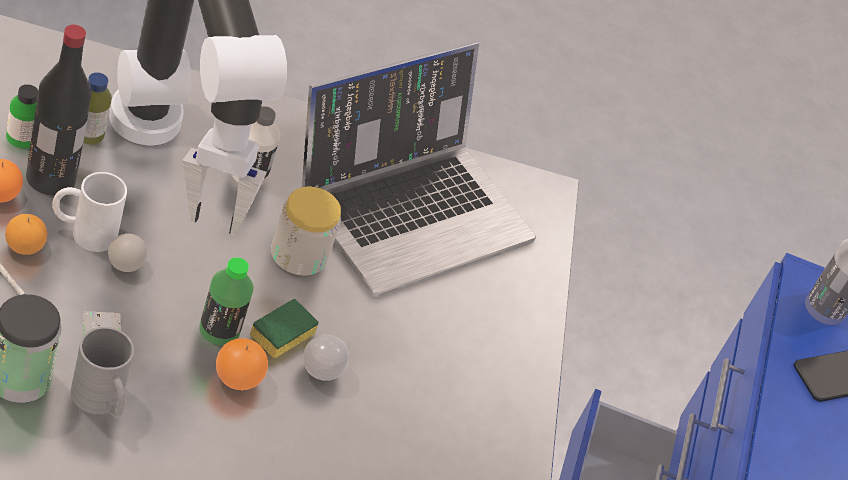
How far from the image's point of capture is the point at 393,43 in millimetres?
4210

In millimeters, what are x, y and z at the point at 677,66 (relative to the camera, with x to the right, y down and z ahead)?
(620, -424, 4432)

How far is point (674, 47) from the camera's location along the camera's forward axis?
14.694ft

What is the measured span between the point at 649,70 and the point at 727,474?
186.0cm

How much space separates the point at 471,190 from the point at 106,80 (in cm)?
62.0

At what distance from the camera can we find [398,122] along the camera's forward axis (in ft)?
9.527

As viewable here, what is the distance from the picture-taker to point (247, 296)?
2574 mm

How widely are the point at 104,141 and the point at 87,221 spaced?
0.768 ft

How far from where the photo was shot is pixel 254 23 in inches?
96.81

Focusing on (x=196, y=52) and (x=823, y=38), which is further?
(x=823, y=38)

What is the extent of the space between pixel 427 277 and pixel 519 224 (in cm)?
21.3

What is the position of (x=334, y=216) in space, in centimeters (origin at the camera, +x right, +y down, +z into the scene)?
(-13.4, -3.5, 270.6)

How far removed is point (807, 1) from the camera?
475.8cm

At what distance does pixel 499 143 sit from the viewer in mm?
4078

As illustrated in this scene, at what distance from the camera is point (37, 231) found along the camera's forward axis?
262.0cm

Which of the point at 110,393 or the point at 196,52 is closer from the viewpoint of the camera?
the point at 110,393

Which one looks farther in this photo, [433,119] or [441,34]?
[441,34]
